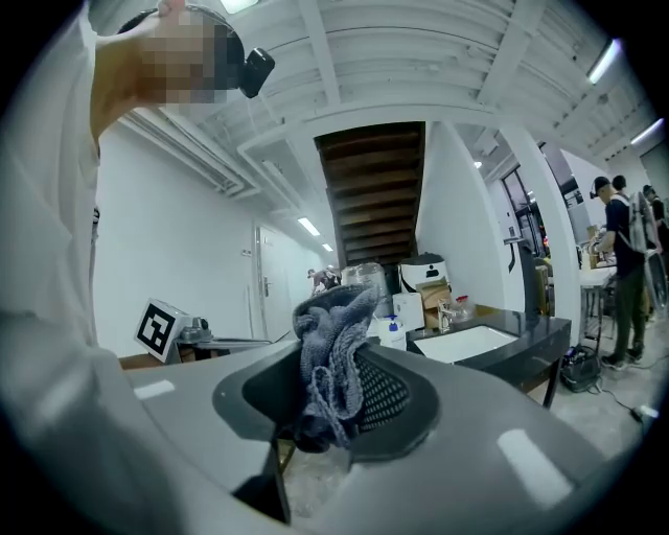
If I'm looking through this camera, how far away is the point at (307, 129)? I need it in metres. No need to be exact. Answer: Somewhere near 1.2 metres.
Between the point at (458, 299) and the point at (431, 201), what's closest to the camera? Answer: Closer: the point at (458, 299)
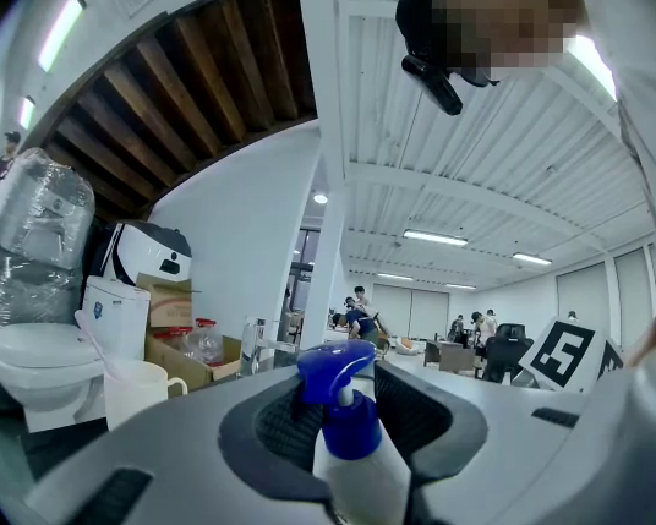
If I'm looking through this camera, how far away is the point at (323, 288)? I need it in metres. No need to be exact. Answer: Somewhere near 2.1 metres.
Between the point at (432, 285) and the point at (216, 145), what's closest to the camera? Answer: Closer: the point at (216, 145)
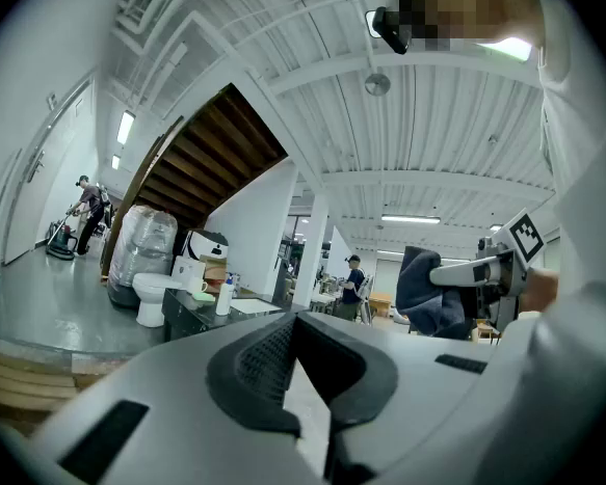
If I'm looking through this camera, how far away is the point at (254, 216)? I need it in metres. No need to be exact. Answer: Somewhere near 2.2 metres.
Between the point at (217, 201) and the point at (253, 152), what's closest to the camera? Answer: Closer: the point at (253, 152)
